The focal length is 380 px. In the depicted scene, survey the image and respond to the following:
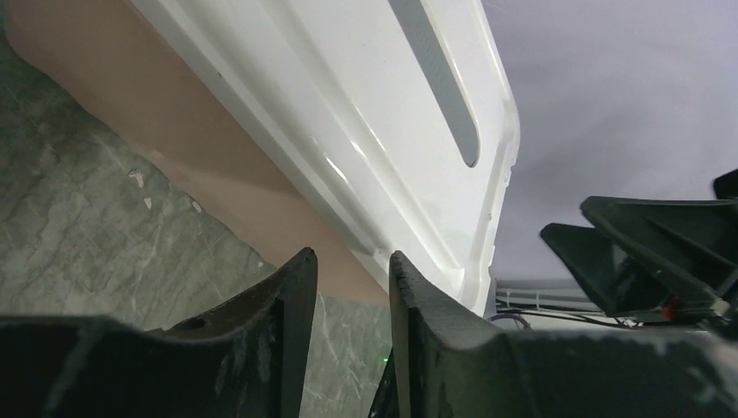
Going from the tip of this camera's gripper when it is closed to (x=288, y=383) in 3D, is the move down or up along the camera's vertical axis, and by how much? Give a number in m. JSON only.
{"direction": "down", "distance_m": 0.030}

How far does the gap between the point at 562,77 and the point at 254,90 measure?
16.39 inches

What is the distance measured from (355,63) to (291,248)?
119 millimetres

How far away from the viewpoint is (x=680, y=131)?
0.420 m

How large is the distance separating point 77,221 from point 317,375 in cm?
22.5

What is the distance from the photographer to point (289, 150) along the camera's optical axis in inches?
4.91

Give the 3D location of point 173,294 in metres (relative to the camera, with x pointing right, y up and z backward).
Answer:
(-0.124, -0.053, -0.238)

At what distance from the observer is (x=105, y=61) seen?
14.4 cm

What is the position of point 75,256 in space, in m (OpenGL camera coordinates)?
(-0.156, -0.024, -0.198)

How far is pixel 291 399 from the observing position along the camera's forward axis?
10.7 cm

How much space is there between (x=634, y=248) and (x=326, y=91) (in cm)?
20.0

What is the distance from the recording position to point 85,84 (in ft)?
0.562

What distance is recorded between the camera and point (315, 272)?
14.8 centimetres

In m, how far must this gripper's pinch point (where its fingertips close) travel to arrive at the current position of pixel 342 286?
0.098

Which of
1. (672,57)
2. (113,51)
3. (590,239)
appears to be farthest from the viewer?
(672,57)

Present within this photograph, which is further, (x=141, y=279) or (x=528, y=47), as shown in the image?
(x=528, y=47)

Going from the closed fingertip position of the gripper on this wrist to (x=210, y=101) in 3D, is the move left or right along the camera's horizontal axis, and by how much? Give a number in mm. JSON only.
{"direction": "left", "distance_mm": 48}

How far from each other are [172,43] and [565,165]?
515 millimetres

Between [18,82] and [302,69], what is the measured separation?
0.536 feet

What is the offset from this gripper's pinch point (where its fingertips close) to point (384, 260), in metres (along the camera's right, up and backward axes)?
(0.013, -0.004, -0.016)

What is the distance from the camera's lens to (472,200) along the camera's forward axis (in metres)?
0.234

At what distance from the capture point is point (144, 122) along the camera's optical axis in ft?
0.566

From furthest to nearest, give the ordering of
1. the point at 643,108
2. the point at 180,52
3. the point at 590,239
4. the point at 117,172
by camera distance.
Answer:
the point at 643,108 → the point at 590,239 → the point at 117,172 → the point at 180,52

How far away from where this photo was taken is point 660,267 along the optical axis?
0.211 metres

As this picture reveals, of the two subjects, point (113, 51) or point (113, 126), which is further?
point (113, 126)

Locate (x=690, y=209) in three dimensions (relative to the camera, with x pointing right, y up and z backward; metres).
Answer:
(0.191, 0.001, -0.220)

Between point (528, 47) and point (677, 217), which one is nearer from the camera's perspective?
point (677, 217)
